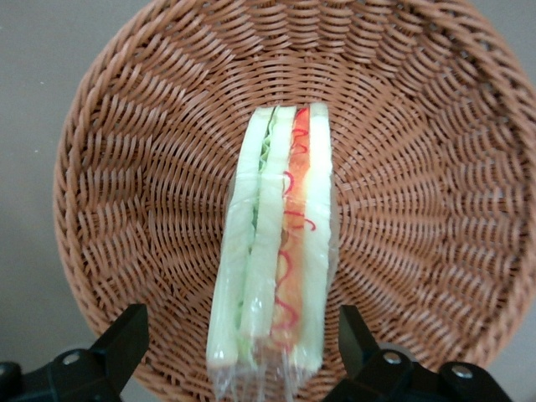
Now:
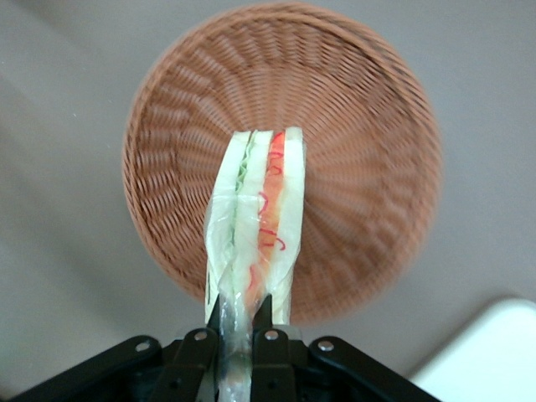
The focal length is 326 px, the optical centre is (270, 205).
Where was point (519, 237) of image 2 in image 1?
out of view
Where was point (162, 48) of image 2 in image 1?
[131, 11]
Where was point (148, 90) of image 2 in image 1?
[104, 70]
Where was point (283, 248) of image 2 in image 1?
moved
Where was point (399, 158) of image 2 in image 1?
[475, 204]
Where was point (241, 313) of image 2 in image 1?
moved
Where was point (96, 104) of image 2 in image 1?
[18, 84]
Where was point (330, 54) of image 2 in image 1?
[394, 45]
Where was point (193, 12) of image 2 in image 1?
out of view
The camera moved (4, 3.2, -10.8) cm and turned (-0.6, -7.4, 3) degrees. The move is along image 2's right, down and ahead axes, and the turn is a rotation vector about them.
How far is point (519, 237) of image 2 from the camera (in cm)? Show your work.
In image 1: out of view, so can't triangulate
Estimated depth ~ 32.3 cm
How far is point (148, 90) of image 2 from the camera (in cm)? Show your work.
In image 1: (104, 70)
Lens distortion: small
Corrected for the turn = (104, 70) rotated by (0.6, 7.4, -3) degrees = (147, 81)
Shift in y = 81 - 90 = -9 px, too small to triangulate
Estimated depth ~ 29.9 cm
